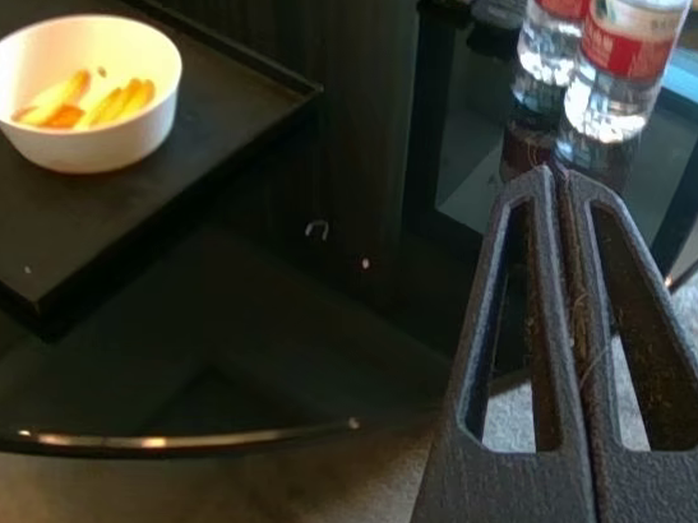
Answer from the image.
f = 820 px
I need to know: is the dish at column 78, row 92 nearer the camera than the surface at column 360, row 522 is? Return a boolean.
true

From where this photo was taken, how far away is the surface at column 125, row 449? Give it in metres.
0.438 metres

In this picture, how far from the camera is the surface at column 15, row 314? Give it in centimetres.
48.6 centimetres

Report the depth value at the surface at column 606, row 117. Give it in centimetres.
56.4 centimetres

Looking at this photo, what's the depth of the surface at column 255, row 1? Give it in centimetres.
69.7 centimetres

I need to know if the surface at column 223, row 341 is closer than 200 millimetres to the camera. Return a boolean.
false

